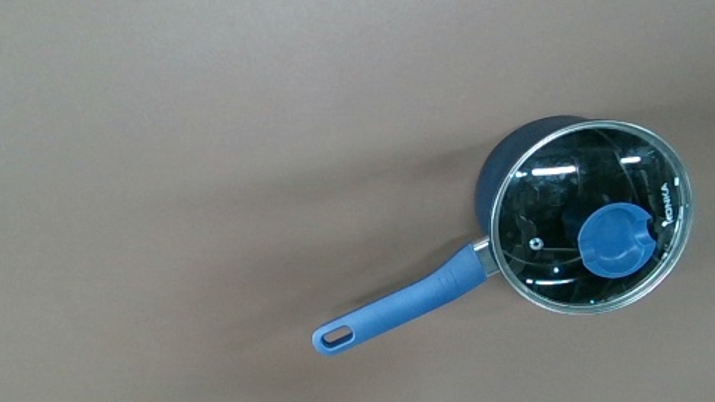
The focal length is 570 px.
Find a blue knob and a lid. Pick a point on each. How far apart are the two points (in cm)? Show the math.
Blue knob: at (615, 241), depth ≈ 42.9 cm
Lid: at (592, 209), depth ≈ 45.1 cm
Offset in the image plane ≈ 2.6 cm
Depth offset = 45.1 - 42.9 = 2.2 cm
Distance = √(offset in the image plane² + depth offset²) = √(2.6² + 2.2²) = 3.4 cm
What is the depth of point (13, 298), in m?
0.577
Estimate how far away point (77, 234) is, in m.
0.560
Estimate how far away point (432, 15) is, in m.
0.507
